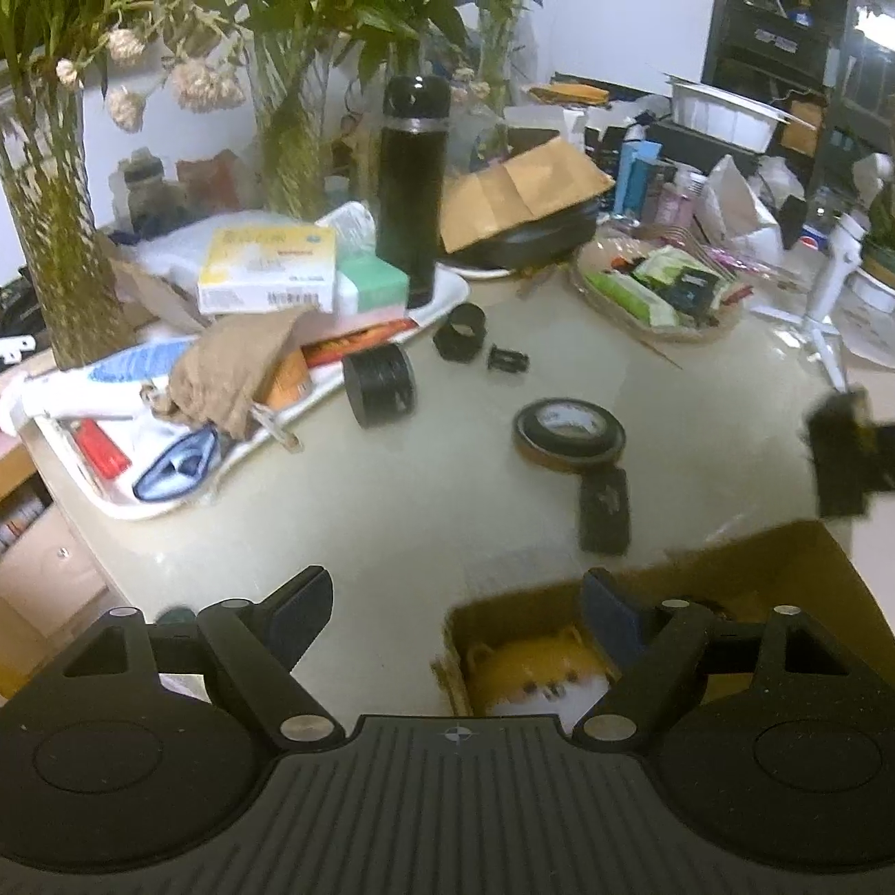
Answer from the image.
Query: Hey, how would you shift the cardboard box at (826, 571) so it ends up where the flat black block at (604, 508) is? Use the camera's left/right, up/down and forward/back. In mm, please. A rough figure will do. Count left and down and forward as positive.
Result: 124, -35, 88
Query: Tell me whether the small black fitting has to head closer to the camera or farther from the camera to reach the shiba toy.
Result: closer
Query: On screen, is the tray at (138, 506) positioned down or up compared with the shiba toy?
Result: up
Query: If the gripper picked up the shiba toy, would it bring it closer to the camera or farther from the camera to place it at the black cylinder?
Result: farther
